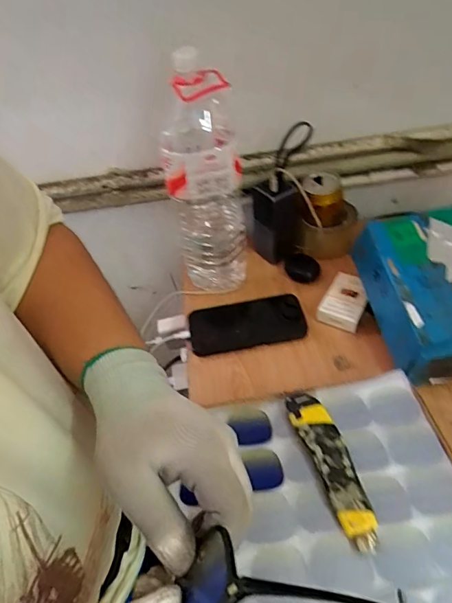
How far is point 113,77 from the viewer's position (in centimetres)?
55.6

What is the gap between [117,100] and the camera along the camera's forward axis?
573 millimetres

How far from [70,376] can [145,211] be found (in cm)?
46.4

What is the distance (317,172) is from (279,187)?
0.09 metres

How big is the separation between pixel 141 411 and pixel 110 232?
23.35 inches

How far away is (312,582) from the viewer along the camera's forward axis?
0.37 meters

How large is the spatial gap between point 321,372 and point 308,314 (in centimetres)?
9.9

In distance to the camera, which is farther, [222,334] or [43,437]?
[222,334]

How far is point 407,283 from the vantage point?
0.51 metres

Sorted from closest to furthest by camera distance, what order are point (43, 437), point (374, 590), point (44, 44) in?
point (43, 437) < point (374, 590) < point (44, 44)

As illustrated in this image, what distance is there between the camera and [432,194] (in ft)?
2.52

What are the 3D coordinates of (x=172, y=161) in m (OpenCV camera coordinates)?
(-0.066, -0.172, 0.529)

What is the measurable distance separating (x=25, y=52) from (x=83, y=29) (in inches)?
4.78

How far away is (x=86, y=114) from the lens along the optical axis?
60.8cm

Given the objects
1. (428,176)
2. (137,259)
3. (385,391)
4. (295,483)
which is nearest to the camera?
(295,483)

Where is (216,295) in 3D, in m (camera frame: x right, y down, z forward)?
(-0.015, -0.009, 0.688)

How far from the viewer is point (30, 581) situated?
0.27m

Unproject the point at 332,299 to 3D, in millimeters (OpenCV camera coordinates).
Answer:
(155, -3, 626)

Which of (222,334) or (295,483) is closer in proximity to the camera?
(295,483)

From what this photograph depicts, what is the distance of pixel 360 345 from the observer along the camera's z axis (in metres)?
0.59

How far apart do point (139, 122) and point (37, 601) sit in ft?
1.72

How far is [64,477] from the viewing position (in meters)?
0.30

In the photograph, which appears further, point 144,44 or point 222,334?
point 222,334
